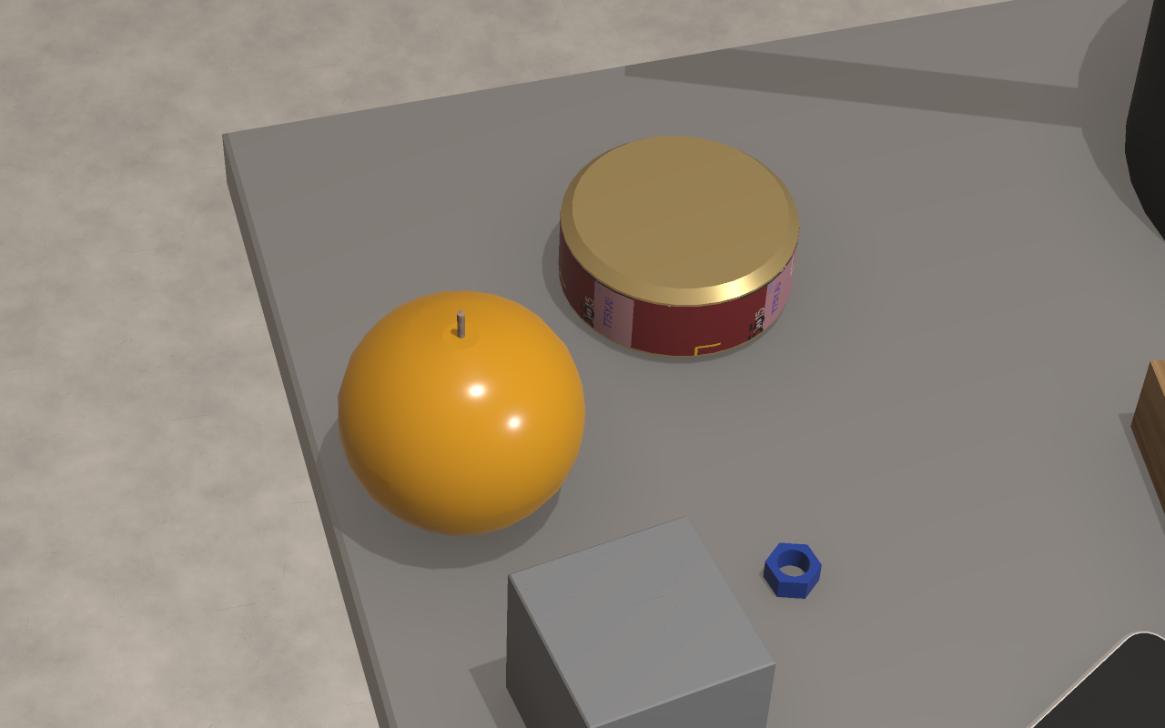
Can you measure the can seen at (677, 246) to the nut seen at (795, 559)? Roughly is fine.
12 centimeters
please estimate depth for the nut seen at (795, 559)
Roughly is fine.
82 centimeters
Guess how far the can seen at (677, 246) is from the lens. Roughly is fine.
87 centimeters
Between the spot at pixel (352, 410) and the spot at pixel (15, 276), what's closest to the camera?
The spot at pixel (352, 410)
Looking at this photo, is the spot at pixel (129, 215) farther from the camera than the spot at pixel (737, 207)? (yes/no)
Yes
